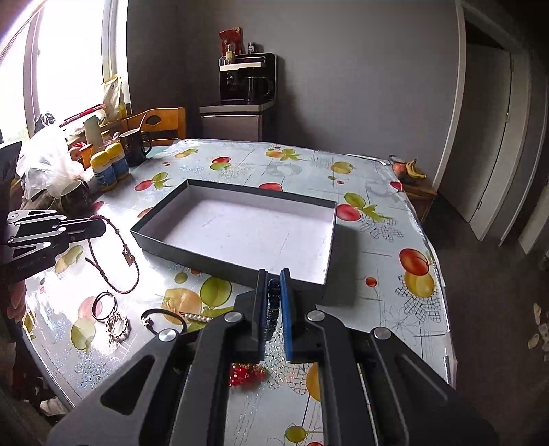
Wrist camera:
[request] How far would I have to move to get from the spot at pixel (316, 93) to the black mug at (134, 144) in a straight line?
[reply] about 45.3 in
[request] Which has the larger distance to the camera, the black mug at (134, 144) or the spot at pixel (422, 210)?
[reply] the spot at pixel (422, 210)
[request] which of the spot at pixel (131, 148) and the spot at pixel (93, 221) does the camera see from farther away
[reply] the spot at pixel (131, 148)
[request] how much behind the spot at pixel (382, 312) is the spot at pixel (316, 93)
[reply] about 37.8 in
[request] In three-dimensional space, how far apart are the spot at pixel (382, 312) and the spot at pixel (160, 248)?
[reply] about 12.4 in
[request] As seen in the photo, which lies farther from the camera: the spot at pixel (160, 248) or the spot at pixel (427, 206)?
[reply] the spot at pixel (427, 206)
